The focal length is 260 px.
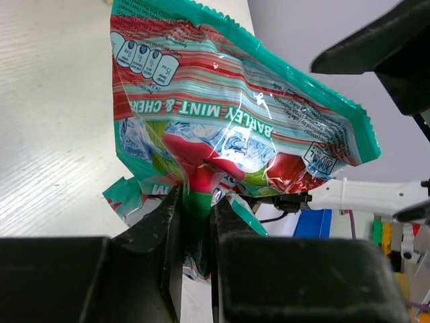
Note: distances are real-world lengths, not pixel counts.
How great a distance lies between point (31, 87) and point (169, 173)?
21.1 cm

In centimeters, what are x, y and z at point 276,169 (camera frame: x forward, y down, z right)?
(11.1, 0.2, 2.8)

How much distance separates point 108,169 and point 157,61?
0.239 meters

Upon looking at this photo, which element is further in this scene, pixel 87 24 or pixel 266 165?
pixel 87 24

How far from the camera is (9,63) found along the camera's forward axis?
0.234m

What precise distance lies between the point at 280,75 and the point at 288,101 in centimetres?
1.1

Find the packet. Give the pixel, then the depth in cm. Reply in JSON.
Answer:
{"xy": [235, 127], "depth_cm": 10.2}

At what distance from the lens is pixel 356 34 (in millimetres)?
144

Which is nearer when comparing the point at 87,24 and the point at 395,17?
the point at 395,17

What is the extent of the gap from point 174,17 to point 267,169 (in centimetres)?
7.5

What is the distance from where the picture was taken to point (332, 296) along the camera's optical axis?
30mm

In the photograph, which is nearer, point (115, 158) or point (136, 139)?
point (136, 139)

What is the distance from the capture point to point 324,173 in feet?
0.399

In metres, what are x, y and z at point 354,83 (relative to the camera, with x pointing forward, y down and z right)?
(0.671, -0.207, 0.371)

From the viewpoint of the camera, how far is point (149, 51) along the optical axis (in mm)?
111

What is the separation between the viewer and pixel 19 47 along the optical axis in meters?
0.240

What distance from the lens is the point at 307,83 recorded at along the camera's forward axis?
0.106 metres

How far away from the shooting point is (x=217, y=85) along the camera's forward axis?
103 mm
